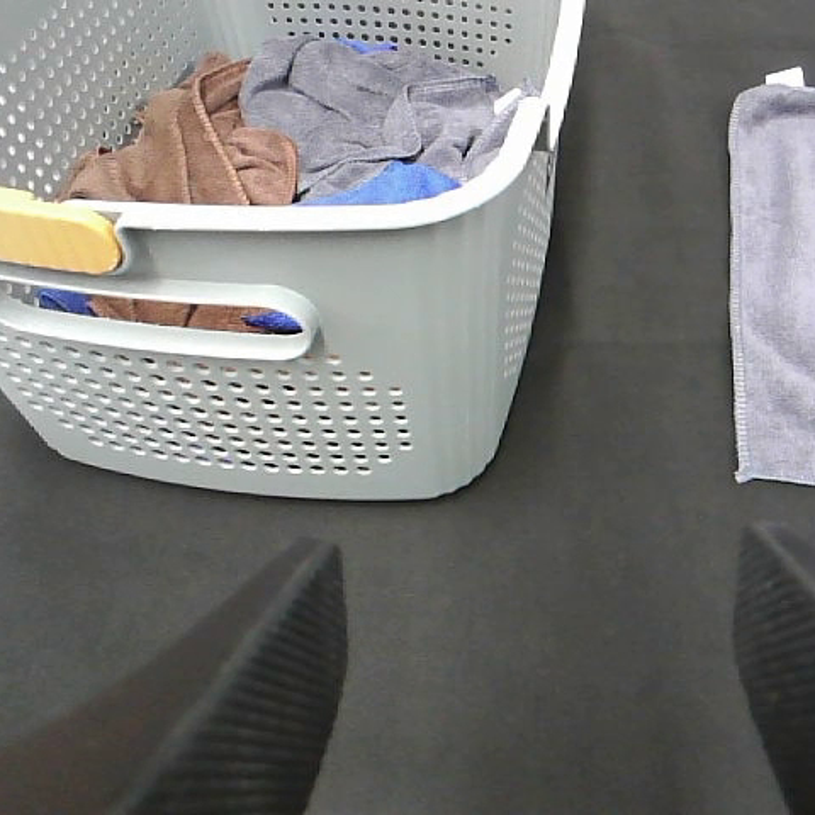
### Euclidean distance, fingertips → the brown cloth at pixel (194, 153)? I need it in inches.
Roughly 16.4 in.

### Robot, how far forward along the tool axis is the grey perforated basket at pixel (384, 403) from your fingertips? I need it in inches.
Roughly 8.1 in ahead of the tips.

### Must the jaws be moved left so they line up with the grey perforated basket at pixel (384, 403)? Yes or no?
yes

